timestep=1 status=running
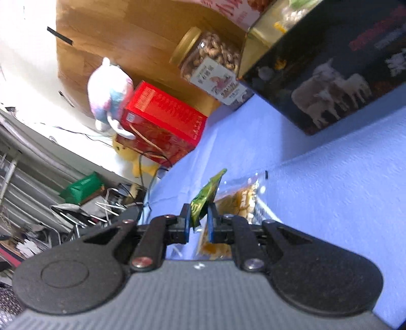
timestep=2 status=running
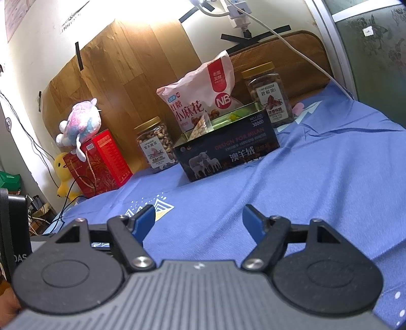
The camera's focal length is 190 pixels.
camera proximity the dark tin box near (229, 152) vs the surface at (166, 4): dark tin box near (229, 152)
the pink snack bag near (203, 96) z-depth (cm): 47.6
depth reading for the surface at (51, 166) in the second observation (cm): 78.4
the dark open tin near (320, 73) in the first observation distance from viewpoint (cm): 9.5
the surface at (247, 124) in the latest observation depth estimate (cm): 33.0
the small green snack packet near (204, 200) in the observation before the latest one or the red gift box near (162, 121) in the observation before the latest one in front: small green snack packet
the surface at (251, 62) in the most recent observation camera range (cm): 46.3
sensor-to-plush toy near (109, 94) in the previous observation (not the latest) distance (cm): 37.9
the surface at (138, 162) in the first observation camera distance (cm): 63.3
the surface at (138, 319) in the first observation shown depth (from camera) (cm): 3.2
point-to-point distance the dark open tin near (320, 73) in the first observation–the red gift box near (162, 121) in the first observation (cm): 36.7
